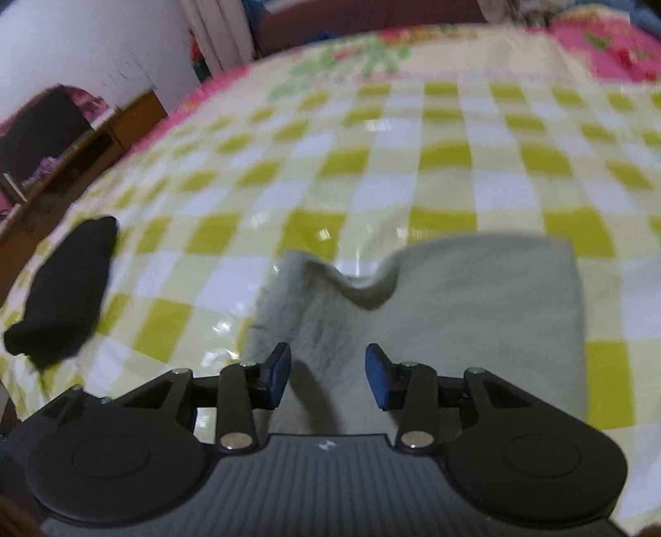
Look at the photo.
Could you estimate how far point (256, 376) is from the camera? Roughly is fine.
4 inches
Pick the farther one: point (198, 174) or the pants at pixel (474, 298).
point (198, 174)
Out of the wooden cabinet at pixel (123, 128) and point (355, 143), which one is the farther away?
the wooden cabinet at pixel (123, 128)
